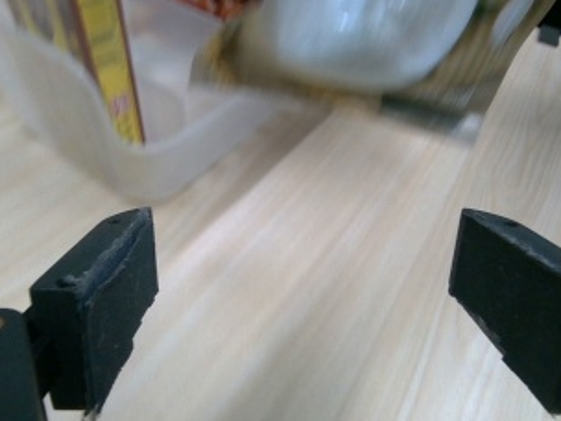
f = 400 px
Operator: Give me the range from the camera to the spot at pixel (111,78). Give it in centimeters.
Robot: 18.3 cm
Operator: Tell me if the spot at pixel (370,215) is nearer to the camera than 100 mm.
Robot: no
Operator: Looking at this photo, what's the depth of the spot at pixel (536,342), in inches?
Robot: 2.6 in
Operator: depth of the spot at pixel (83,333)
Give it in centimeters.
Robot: 6.4 cm
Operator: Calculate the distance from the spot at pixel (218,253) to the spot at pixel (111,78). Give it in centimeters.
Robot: 10.1 cm
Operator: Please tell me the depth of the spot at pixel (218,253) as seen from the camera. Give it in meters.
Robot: 0.212 m
